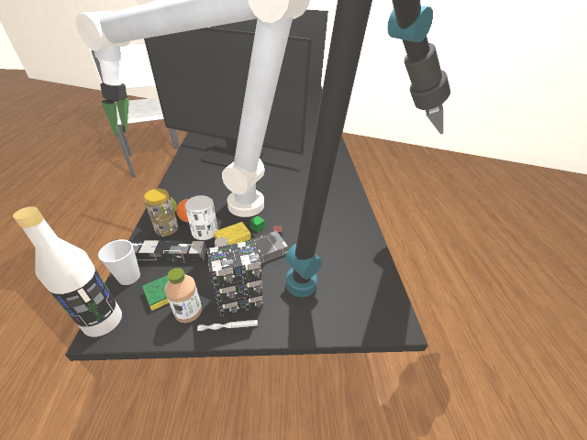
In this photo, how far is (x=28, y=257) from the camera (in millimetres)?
1640

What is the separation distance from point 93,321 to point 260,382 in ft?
2.71

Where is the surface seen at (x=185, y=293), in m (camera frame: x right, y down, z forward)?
(-0.216, 0.148, 0.577)

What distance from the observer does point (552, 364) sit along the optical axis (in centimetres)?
130.6

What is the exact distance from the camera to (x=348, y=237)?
86.1 cm

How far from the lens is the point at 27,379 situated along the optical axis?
45.71 inches

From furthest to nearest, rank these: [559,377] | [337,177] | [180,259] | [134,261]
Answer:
1. [559,377]
2. [337,177]
3. [180,259]
4. [134,261]

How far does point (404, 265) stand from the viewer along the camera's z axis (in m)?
1.72

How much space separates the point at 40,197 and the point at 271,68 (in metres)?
2.27

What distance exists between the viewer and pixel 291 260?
649mm

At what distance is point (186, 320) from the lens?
0.62 m

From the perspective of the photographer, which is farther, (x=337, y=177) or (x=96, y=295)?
(x=337, y=177)

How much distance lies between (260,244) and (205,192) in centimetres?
35.1

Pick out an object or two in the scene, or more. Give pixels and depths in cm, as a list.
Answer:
- bottle (182, 296): 57.4 cm
- jar (160, 212): 77.1 cm
- box (271, 247): 77.5 cm

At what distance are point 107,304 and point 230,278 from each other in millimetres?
256

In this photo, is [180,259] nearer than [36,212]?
No

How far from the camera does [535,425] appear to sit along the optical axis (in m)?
1.12

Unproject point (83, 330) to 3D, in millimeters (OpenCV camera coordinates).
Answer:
(-425, 224, 584)
